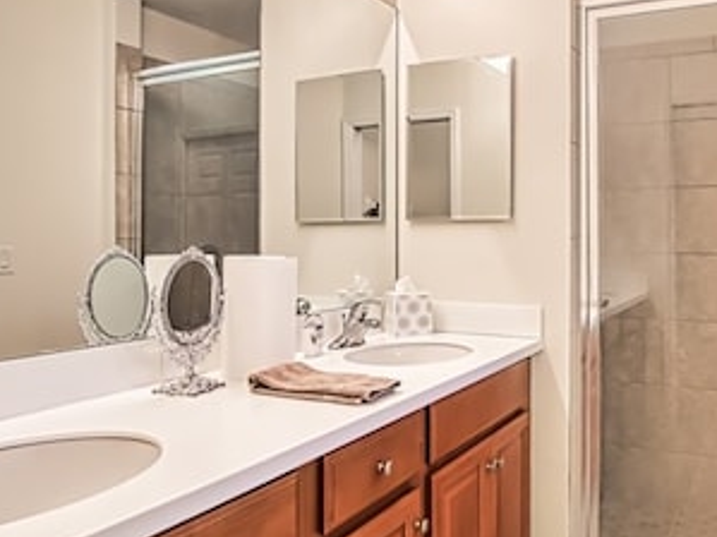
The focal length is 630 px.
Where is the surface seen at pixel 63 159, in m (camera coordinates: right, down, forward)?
(-0.55, -0.22, 1.43)

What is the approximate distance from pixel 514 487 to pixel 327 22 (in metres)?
1.53

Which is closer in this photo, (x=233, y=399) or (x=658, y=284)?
(x=233, y=399)

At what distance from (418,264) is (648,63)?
3.58ft

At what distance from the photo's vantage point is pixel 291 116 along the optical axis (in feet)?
6.38

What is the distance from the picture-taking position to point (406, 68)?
2232 mm

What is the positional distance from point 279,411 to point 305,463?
183 mm

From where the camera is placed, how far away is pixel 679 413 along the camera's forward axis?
2.29 meters

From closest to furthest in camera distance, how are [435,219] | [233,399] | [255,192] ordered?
[233,399] < [255,192] < [435,219]

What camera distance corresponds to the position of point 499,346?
1857 millimetres

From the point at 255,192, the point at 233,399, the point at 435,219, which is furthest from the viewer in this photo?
the point at 435,219

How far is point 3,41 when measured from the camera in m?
1.33

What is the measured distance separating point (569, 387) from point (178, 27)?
57.1 inches

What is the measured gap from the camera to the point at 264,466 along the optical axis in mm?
1002

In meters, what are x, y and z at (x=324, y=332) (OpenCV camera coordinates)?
(-0.08, 0.19, 1.99)

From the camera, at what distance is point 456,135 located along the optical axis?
2.11 meters

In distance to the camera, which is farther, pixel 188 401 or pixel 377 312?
pixel 377 312

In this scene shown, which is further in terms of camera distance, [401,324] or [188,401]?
[401,324]

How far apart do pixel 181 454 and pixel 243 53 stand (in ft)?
3.69

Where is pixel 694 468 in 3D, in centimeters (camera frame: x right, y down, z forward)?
(133, 80, 230)

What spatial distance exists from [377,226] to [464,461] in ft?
3.10

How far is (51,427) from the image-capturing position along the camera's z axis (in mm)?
1255

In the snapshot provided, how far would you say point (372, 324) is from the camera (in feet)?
7.07
